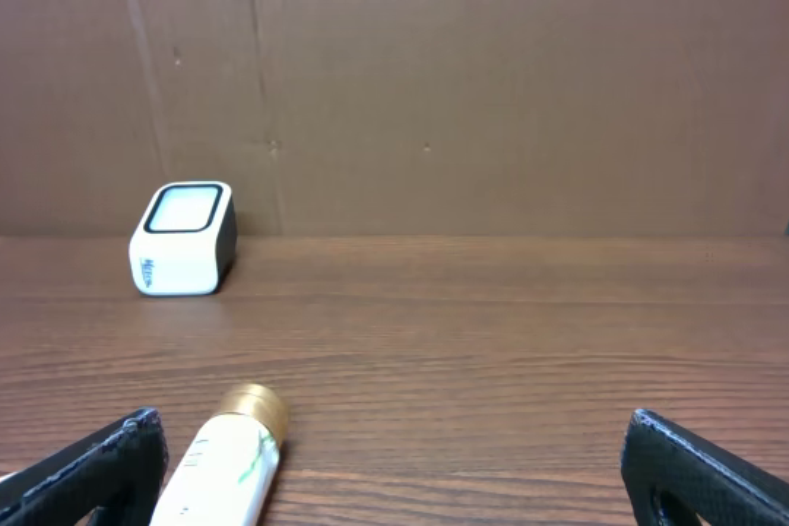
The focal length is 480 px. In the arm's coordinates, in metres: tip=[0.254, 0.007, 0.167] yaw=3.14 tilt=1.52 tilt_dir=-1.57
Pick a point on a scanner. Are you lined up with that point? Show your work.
Scanner: pixel (183, 238)
Spot straight below the gripper: below the image
Error right in the image ≈ -0.218 m
Error up in the image ≈ 0.370 m
Image right, in the arm's axes = (cos(yaw), sin(yaw)) = (cos(3.14), sin(3.14)) = (-1.000, 0.002)
Image up, in the arm's axes = (-sin(yaw), cos(yaw)) = (-0.002, -1.000)
Move = error right × image right + error up × image up = -0.218 × (-1.000, 0.002) + 0.370 × (-0.002, -1.000) = (0.217, -0.370) m
Goal = tip + move = (0.254, 0.007) + (0.217, -0.370) = (0.471, -0.363) m
Distance to move = √(0.217² + (-0.370)²) = 0.429 m
Lined up (within 0.02 m)? 0.429 ≥ 0.02, so no
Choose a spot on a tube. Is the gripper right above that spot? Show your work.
Tube: pixel (221, 460)
Spot straight below the gripper: below the image
Error right in the image ≈ -0.095 m
Error up in the image ≈ 0.108 m
Image right, in the arm's axes = (cos(yaw), sin(yaw)) = (cos(3.14), sin(3.14)) = (-1.000, 0.002)
Image up, in the arm's axes = (-sin(yaw), cos(yaw)) = (-0.002, -1.000)
Move = error right × image right + error up × image up = -0.095 × (-1.000, 0.002) + 0.108 × (-0.002, -1.000) = (0.095, -0.108) m
Goal = tip + move = (0.254, 0.007) + (0.095, -0.108) = (0.349, -0.101) m
Distance to move = √(0.095² + (-0.108)²) = 0.144 m
Lined up (within 0.02 m)? 0.144 ≥ 0.02, so no
